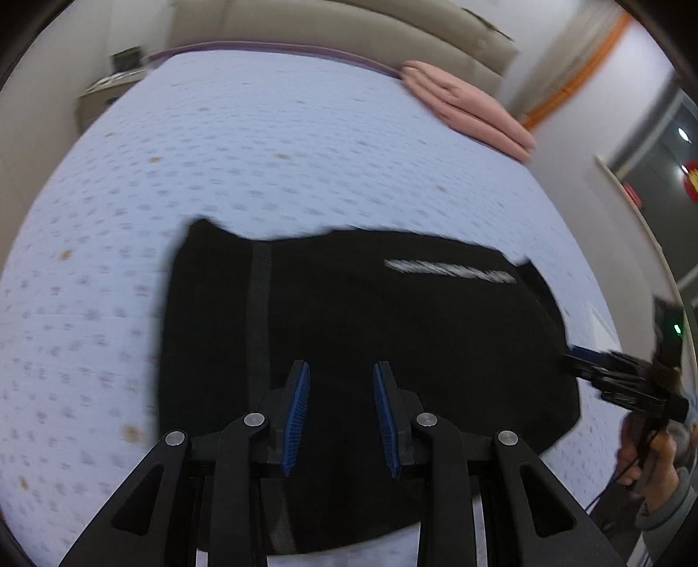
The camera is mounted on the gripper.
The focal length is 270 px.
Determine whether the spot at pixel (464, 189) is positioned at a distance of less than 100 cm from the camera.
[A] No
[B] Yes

[B]

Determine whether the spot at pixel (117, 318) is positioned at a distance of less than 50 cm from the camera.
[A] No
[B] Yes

[B]

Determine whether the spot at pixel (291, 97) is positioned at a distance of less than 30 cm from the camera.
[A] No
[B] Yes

[A]

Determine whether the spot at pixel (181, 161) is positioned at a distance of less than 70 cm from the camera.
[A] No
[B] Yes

[B]

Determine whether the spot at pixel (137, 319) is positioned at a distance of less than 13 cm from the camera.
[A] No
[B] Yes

[A]

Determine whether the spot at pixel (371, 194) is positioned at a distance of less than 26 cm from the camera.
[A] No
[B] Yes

[A]

